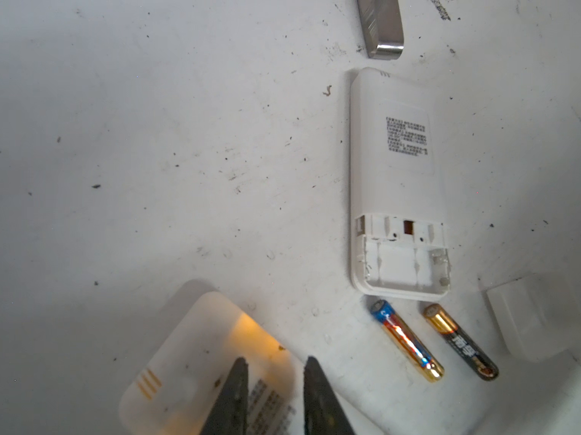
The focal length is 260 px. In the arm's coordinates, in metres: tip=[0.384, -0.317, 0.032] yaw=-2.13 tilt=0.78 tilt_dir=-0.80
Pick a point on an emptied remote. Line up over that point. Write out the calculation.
Emptied remote: pixel (392, 177)
Going straight down, the gripper lands at: (268, 366)
Gap right in the picture ≈ 0.066 m
Gap up in the picture ≈ 0.083 m
Picture right, in the arm's axes = (cos(yaw), sin(yaw)) = (cos(-2.13), sin(-2.13)) = (-0.531, -0.848)
Picture up, in the arm's axes = (-sin(yaw), cos(yaw)) = (0.848, -0.531)
Move = gap right × picture right + gap up × picture up = 0.066 × (-0.531, -0.848) + 0.083 × (0.848, -0.531) = (0.035, -0.100) m
Target = tip + move = (0.384, -0.317) + (0.035, -0.100) = (0.419, -0.417) m
Distance to move = √(0.035² + (-0.100)²) = 0.106 m
Lined up before the move (within 0.02 m)? 0.106 ≥ 0.02, so no
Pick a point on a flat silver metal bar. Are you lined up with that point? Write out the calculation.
Flat silver metal bar: pixel (383, 32)
Going straight down, the gripper lands at: (268, 366)
Gap right in the picture ≈ 0.078 m
Gap up in the picture ≈ 0.184 m
Picture right, in the arm's axes = (cos(yaw), sin(yaw)) = (cos(-2.13), sin(-2.13)) = (-0.531, -0.848)
Picture up, in the arm's axes = (-sin(yaw), cos(yaw)) = (0.848, -0.531)
Move = gap right × picture right + gap up × picture up = 0.078 × (-0.531, -0.848) + 0.184 × (0.848, -0.531) = (0.115, -0.164) m
Target = tip + move = (0.384, -0.317) + (0.115, -0.164) = (0.499, -0.481) m
Distance to move = √(0.115² + (-0.164)²) = 0.200 m
Lined up (within 0.02 m)? 0.200 ≥ 0.02, so no
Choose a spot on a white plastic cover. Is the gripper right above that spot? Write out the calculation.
White plastic cover: pixel (532, 316)
Going straight down, the gripper lands at: (268, 366)
Gap right in the picture ≈ 0.157 m
Gap up in the picture ≈ 0.015 m
Picture right, in the arm's axes = (cos(yaw), sin(yaw)) = (cos(-2.13), sin(-2.13)) = (-0.531, -0.848)
Picture up, in the arm's axes = (-sin(yaw), cos(yaw)) = (0.848, -0.531)
Move = gap right × picture right + gap up × picture up = 0.157 × (-0.531, -0.848) + 0.015 × (0.848, -0.531) = (-0.071, -0.141) m
Target = tip + move = (0.384, -0.317) + (-0.071, -0.141) = (0.313, -0.458) m
Distance to move = √((-0.071)² + (-0.141)²) = 0.158 m
Lined up (within 0.02 m)? 0.158 ≥ 0.02, so no
